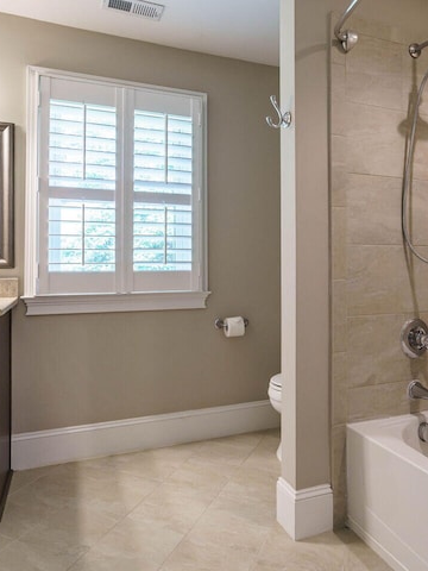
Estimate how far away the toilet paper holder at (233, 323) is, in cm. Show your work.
Endpoints: (215, 324), (248, 324)
True size ~ 21.8 cm
Size in the image = 248 - 215 = 33 px
Focal length ~ 420 px
Distance from the camera = focal length * true size / size in the image = 420 * 21.8 / 33 = 277.5 cm
